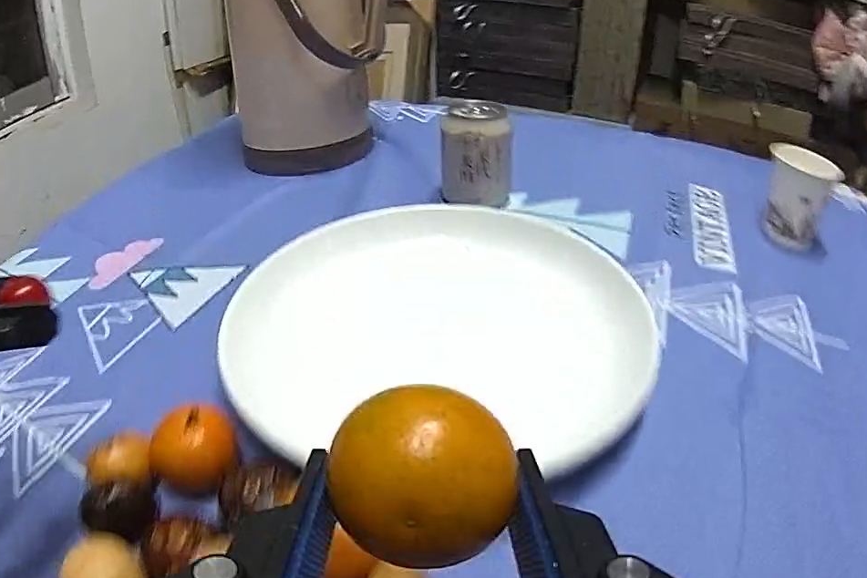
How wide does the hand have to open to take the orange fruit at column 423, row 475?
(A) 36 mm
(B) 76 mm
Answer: A
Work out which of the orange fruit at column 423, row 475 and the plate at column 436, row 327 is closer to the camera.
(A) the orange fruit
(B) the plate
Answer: A
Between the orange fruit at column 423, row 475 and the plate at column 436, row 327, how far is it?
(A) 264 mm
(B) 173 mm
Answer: A
